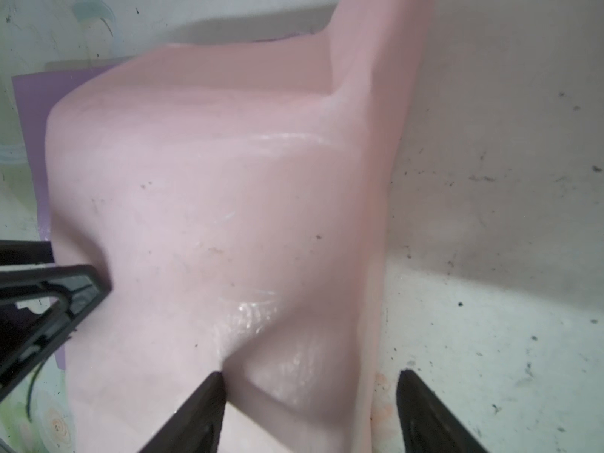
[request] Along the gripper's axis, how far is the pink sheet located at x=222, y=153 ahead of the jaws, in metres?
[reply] About 0.016 metres, forward only.
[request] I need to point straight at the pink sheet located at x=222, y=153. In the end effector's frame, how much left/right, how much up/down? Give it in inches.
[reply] It's 1.0 inches left and 3.0 inches up in the gripper's frame.
